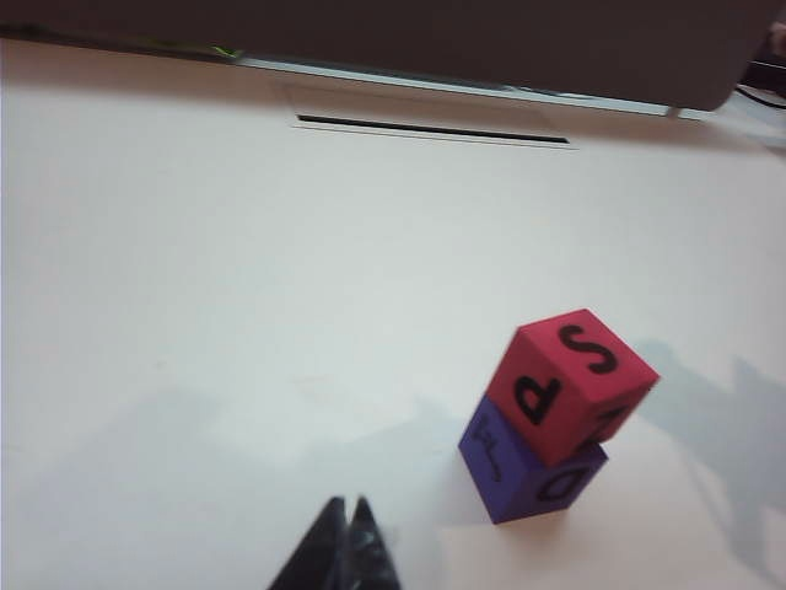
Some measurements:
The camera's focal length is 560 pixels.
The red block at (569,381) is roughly 7 centimetres across.
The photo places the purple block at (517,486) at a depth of 28 centimetres.
